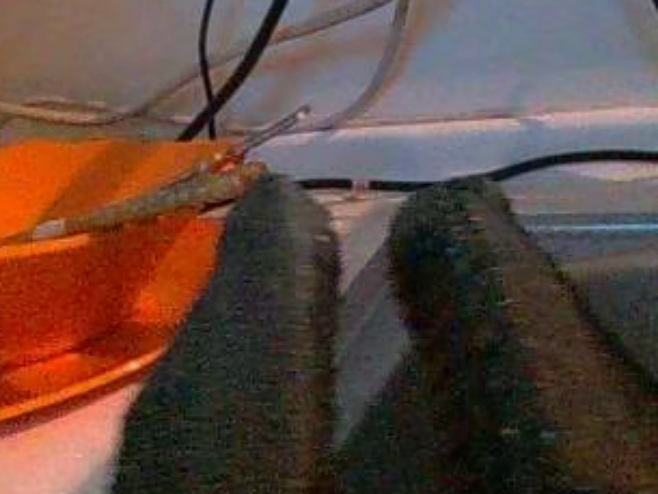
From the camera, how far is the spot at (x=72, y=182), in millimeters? Approx. 412 millimeters.
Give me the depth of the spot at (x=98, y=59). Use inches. Approx. 20.2 inches.
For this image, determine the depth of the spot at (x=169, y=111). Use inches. Approx. 19.6 inches.
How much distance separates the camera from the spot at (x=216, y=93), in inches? Approx. 17.0 inches.
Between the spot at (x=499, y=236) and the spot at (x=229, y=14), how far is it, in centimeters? Approx. 40.6 centimeters.
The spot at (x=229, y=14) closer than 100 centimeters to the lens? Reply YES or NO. YES.
